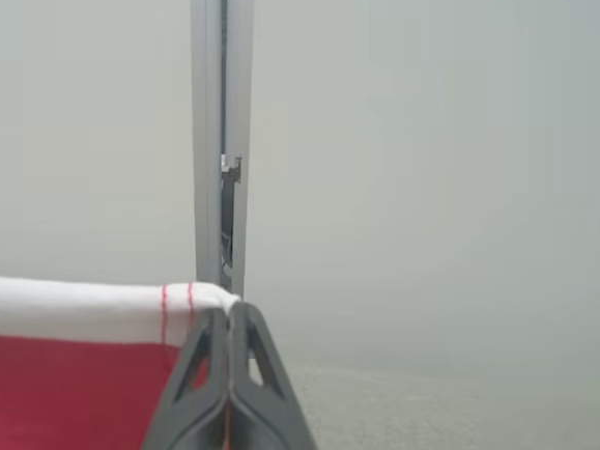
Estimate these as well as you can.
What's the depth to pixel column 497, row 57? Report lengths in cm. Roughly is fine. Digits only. 64
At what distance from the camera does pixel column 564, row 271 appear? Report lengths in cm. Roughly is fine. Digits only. 70
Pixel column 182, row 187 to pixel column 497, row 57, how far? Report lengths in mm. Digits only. 408
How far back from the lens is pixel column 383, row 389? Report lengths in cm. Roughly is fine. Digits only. 43
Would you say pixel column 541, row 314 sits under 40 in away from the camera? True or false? true
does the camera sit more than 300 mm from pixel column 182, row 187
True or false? true
